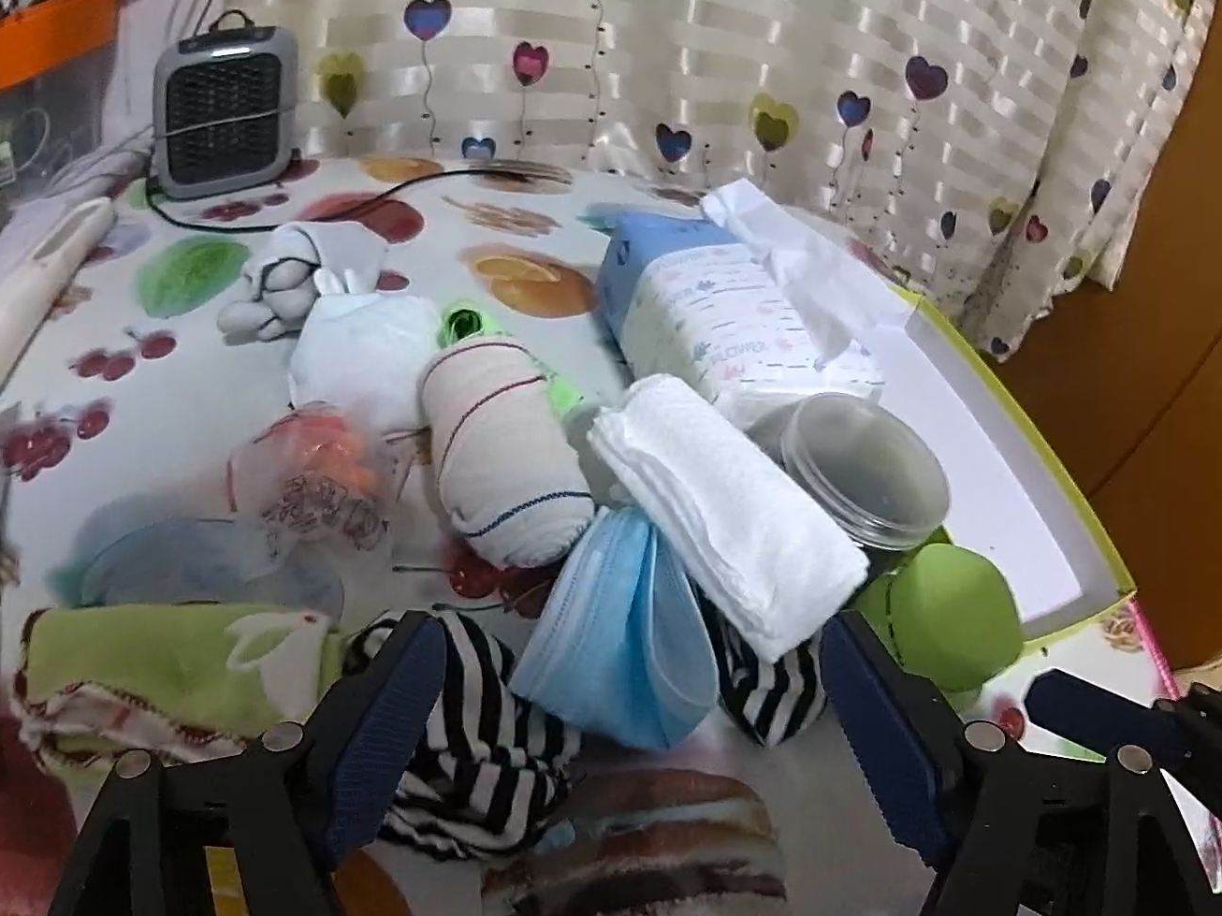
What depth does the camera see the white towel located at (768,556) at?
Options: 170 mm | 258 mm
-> 170 mm
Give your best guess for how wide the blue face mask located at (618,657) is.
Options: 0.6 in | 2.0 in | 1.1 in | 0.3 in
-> 2.0 in
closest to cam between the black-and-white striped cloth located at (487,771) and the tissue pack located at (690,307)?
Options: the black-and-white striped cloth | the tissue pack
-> the black-and-white striped cloth
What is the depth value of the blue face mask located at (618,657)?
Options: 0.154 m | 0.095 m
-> 0.154 m
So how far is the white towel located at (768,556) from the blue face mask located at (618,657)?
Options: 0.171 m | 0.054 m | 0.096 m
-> 0.054 m
